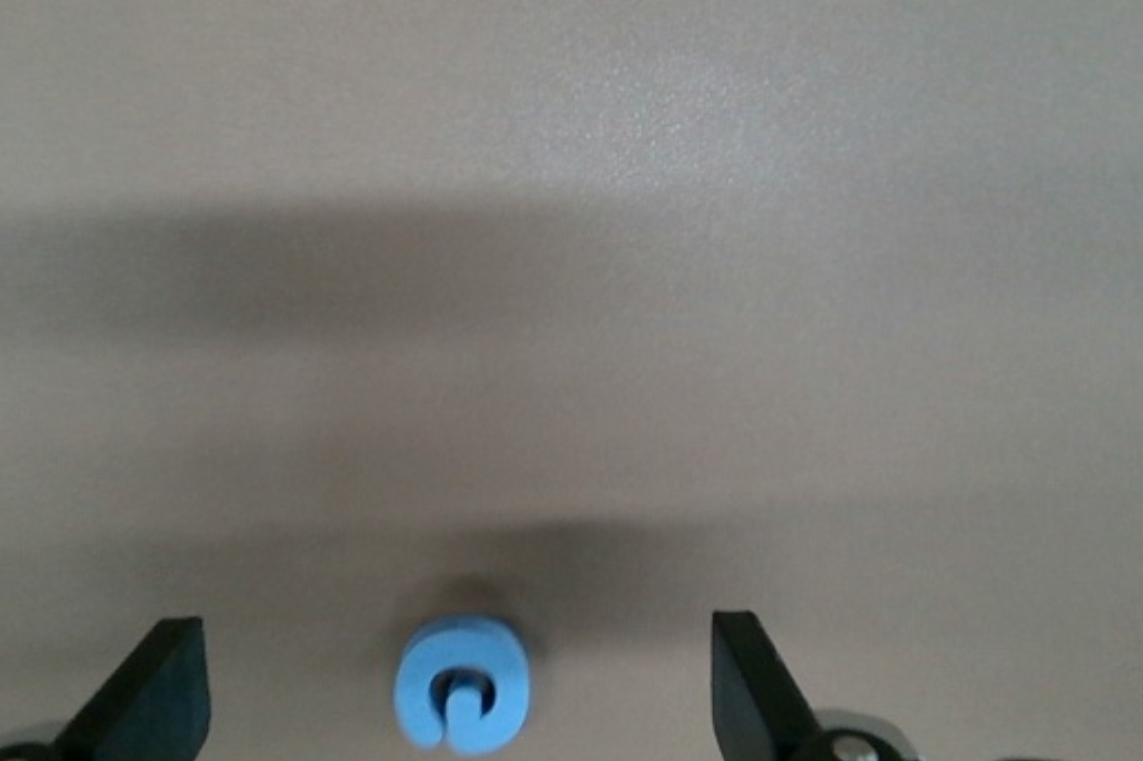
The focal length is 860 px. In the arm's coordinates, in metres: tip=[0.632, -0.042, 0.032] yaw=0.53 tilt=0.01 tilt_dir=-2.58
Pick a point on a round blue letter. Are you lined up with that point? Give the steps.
Round blue letter: pixel (458, 686)
Spot straight below the gripper: (468, 555)
Offset right in the image ~ -0.003 m
Offset up in the image ~ -0.031 m
Image right, in the arm's axes = (cos(yaw), sin(yaw)) = (cos(0.53), sin(0.53)) = (0.863, 0.506)
Image up, in the arm's axes = (-sin(yaw), cos(yaw)) = (-0.506, 0.863)
Move = offset right * image right + offset up * image up = -0.003 * (0.863, 0.506) + (-0.031) * (-0.506, 0.863) = (0.013, -0.028) m
Target = tip + move = (0.632, -0.042) + (0.013, -0.028) = (0.645, -0.070) m
Length of the move = sqrt(0.013**2 + (-0.028)**2) = 0.031 m
Lined up (within 0.02 m)? 0.031 >= 0.02, so no
